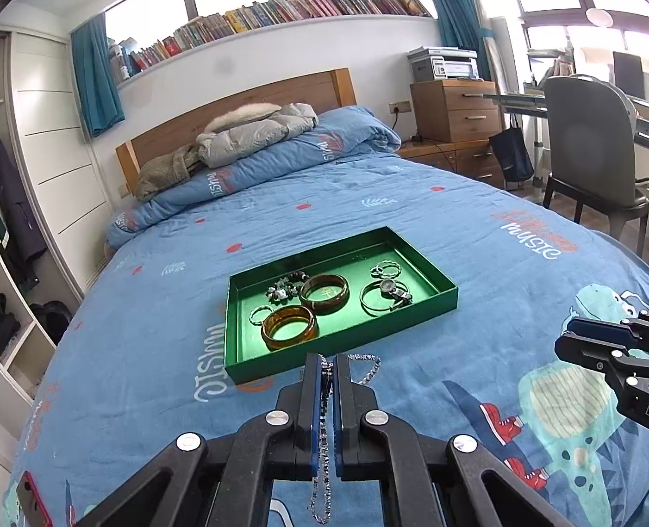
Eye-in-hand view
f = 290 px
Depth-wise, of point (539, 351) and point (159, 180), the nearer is point (539, 351).
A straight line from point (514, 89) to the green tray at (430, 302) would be 2135 mm long.
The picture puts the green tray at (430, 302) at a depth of 325 mm.
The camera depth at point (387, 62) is 1596 mm.
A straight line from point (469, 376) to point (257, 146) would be 1264 mm long.
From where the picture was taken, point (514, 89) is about 1435 mm away.
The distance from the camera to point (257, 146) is 1225 mm.
